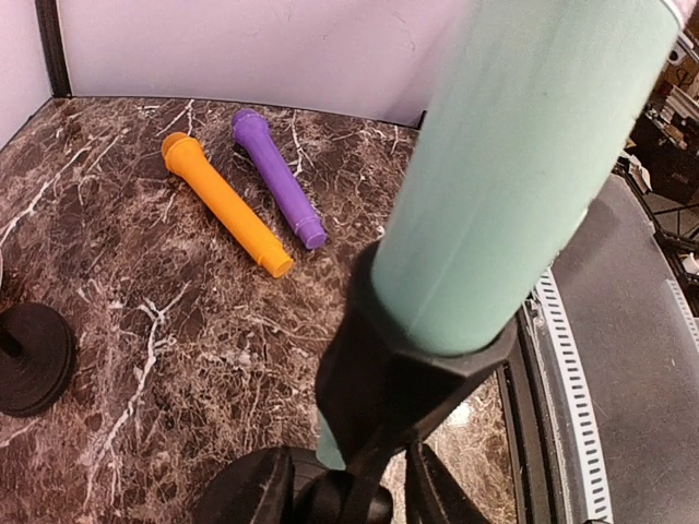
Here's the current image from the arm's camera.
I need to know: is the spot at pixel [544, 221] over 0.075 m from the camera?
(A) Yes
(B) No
(B)
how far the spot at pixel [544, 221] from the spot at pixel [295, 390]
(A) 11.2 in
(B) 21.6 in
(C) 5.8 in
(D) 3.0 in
(A)
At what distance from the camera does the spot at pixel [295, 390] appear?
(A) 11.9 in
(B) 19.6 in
(A)
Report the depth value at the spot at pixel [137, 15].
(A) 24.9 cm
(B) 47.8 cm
(B)
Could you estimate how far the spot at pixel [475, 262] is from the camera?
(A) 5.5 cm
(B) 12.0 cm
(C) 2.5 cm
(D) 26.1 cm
(A)
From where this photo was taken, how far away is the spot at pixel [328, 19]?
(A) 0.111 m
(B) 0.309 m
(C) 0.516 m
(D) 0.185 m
(C)
